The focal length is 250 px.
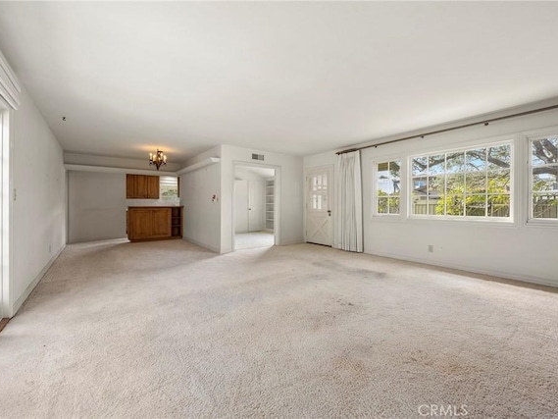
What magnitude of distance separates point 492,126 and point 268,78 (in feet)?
12.0

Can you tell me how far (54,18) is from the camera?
1.93 m

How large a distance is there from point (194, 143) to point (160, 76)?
3215 millimetres

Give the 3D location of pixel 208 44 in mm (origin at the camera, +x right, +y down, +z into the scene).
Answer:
(-618, -1448, 2224)

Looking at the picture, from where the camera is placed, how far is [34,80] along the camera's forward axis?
2.95 metres

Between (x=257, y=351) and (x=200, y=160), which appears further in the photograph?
(x=200, y=160)

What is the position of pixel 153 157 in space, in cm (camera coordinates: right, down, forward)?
(-307, -127, 624)

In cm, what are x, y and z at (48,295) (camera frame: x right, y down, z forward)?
(-282, 106, 316)

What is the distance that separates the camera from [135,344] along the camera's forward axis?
2.04 meters

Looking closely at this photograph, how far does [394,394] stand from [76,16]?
337 centimetres

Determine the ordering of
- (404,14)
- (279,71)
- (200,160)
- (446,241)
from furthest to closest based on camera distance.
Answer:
(200,160)
(446,241)
(279,71)
(404,14)

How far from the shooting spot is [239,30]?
2.04 m

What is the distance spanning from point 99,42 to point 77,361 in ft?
8.38

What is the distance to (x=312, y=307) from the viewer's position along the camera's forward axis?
2726 mm

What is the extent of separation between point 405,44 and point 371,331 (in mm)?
2543

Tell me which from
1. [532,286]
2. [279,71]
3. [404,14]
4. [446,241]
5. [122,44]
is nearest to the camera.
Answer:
[404,14]

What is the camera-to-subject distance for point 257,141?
5.64m

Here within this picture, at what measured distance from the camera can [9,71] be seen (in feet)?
7.87

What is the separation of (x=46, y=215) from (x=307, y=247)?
5201 millimetres

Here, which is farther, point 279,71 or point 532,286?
point 532,286

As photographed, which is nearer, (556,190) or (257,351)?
(257,351)

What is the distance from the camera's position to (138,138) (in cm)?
552

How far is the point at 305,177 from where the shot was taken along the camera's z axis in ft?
24.0
